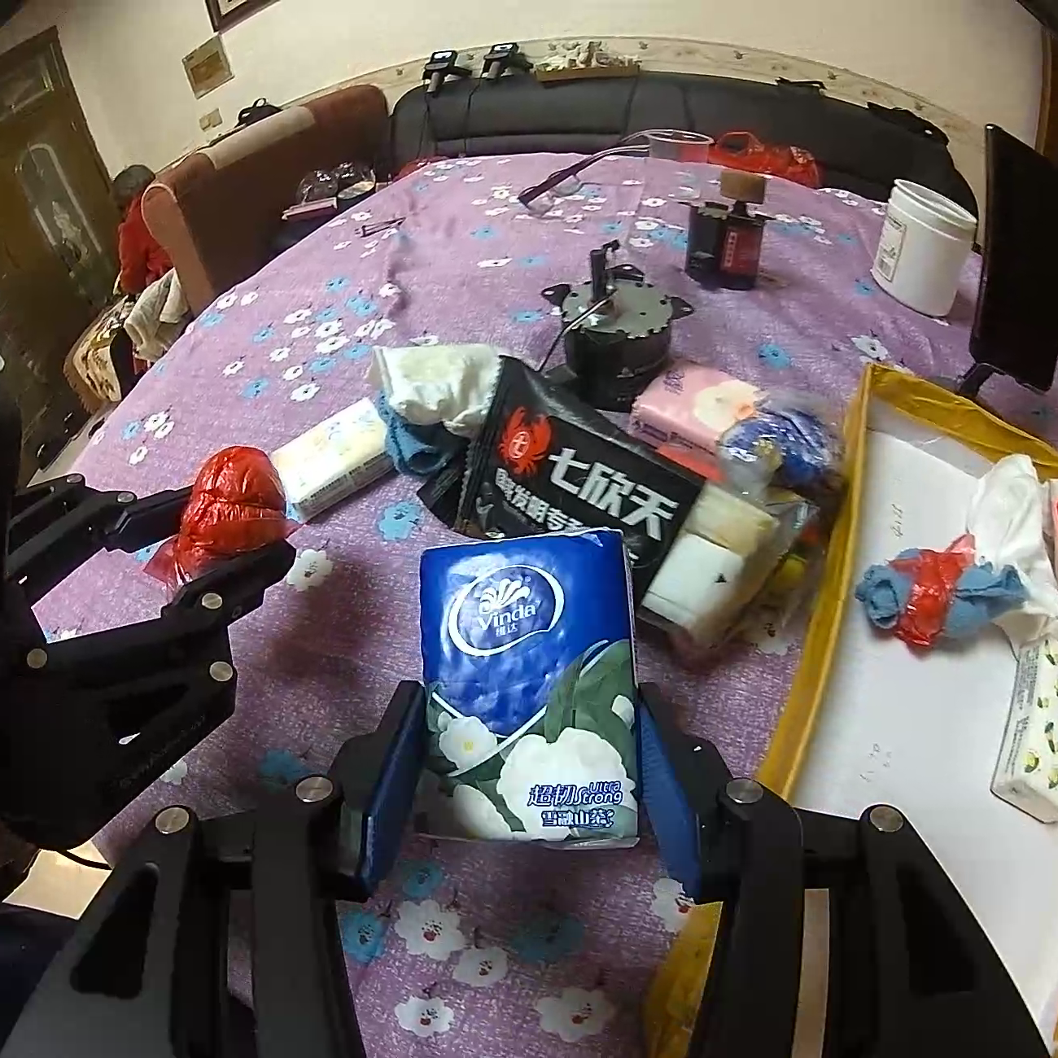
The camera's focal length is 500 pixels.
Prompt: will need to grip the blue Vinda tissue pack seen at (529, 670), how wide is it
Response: 0.047 m

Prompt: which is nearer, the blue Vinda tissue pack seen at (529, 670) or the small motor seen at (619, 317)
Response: the blue Vinda tissue pack

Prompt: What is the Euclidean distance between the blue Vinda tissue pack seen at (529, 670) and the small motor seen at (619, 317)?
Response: 0.187 m

